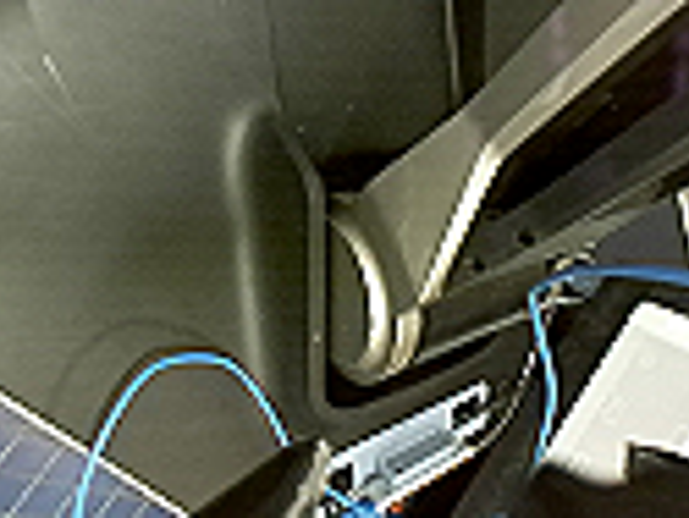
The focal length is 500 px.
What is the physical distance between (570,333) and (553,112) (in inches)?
35.91

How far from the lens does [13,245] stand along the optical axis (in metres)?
0.253

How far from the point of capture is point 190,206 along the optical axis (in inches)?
11.57

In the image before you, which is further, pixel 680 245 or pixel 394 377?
pixel 680 245

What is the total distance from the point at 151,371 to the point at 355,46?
0.870 feet

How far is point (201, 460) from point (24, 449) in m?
0.387

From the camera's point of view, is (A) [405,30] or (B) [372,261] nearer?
(B) [372,261]

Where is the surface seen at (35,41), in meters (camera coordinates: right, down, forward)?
(-0.144, -0.102, 0.244)

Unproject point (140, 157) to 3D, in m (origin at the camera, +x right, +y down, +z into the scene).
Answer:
(-0.109, -0.055, 0.276)

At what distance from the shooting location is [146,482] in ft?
1.028

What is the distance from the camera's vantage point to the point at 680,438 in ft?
2.611

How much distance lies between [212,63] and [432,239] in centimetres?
15.9

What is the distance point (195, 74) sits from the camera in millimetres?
283

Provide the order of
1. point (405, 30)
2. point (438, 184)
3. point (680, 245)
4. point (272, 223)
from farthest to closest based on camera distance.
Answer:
point (680, 245) > point (405, 30) > point (272, 223) > point (438, 184)

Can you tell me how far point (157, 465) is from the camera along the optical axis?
31.6 centimetres

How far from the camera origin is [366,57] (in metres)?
0.376

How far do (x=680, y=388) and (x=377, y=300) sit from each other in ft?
2.695

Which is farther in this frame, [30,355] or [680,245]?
[680,245]

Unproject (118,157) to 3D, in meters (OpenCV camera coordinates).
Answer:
(-0.118, -0.054, 0.270)

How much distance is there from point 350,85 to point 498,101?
174 mm

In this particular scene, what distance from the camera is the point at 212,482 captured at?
34.2 centimetres

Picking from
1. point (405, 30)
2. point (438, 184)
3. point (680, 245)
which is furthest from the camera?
point (680, 245)

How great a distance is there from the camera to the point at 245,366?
1.094 feet
